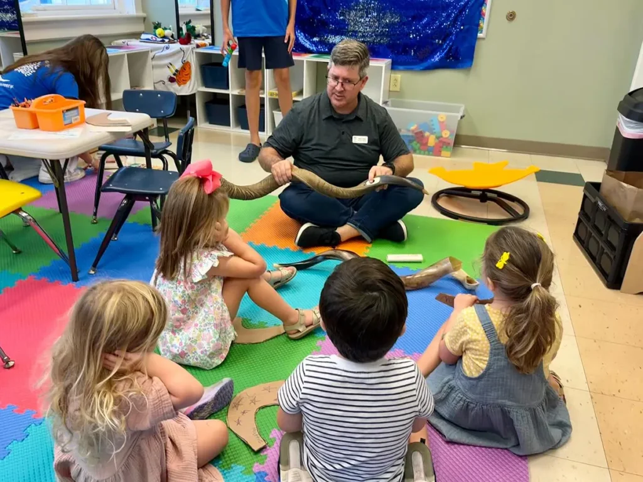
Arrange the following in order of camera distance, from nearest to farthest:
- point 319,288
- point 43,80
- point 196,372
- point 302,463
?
point 302,463, point 196,372, point 319,288, point 43,80

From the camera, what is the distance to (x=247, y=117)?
420 cm

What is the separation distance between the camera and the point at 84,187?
318 centimetres

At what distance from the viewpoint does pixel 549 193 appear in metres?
3.40

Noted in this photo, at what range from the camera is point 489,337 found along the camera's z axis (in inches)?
52.2

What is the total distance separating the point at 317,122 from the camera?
258 cm

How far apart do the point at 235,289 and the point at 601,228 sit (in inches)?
69.2

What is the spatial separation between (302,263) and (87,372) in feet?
4.69

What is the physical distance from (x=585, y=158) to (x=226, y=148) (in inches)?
114

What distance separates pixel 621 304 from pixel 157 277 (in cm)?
187

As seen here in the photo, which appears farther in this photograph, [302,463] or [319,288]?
[319,288]

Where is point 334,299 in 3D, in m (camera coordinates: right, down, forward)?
(0.03, 0.11, 1.01)

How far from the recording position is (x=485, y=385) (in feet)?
4.48

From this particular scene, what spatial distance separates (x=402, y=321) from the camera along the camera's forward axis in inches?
40.2

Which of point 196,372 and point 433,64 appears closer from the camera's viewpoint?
point 196,372

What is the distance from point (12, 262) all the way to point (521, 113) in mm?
3688

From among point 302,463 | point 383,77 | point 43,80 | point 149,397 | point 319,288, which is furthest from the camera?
point 383,77

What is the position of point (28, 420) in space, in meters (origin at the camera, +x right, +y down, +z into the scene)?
(-0.85, 0.52, 1.50)

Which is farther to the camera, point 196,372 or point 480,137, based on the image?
point 480,137

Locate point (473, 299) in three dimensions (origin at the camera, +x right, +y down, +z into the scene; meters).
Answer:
(0.46, 0.18, 1.54)

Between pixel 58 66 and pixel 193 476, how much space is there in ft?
8.13

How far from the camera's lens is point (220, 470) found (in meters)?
1.37

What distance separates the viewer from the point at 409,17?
4.08 m
